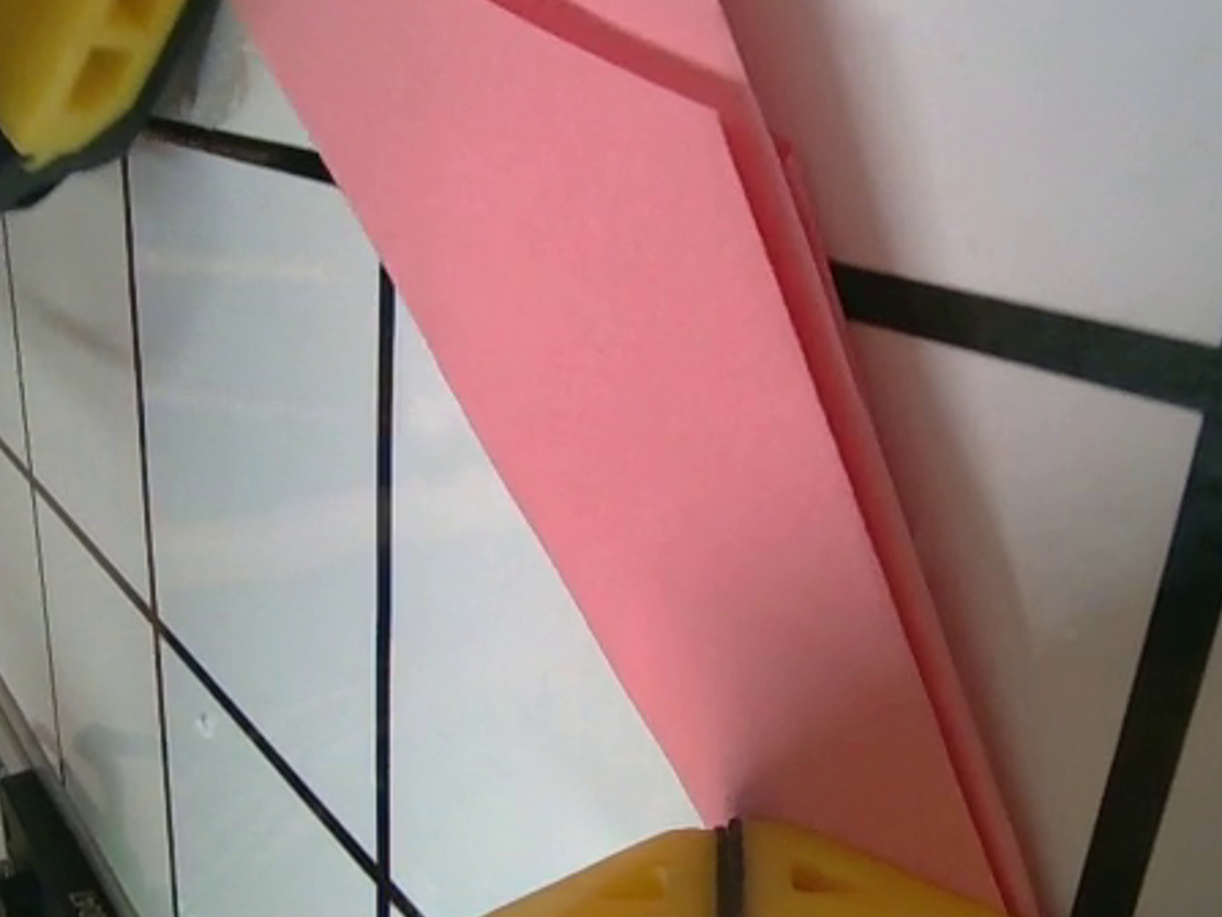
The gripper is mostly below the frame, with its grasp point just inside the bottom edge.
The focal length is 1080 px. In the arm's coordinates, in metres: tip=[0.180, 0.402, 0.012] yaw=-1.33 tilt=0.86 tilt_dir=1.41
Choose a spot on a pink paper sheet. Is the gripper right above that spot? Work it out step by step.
Pink paper sheet: pixel (484, 17)
Going straight down, the gripper lands at: (771, 871)
Error right in the image ≈ -0.022 m
Error up in the image ≈ 0.074 m
Image right, in the arm's axes = (cos(yaw), sin(yaw)) = (cos(-1.33), sin(-1.33)) = (0.238, -0.971)
Image up, in the arm's axes = (-sin(yaw), cos(yaw)) = (0.971, 0.238)
Move = error right × image right + error up × image up = -0.022 × (0.238, -0.971) + 0.074 × (0.971, 0.238) = (0.067, 0.039) m
New position = tip + move = (0.180, 0.402) + (0.067, 0.039) = (0.247, 0.441) m
Length of the move = √(0.067² + 0.039²) = 0.078 m
Lined up (within 0.02 m)? 0.078 ≥ 0.02, so no
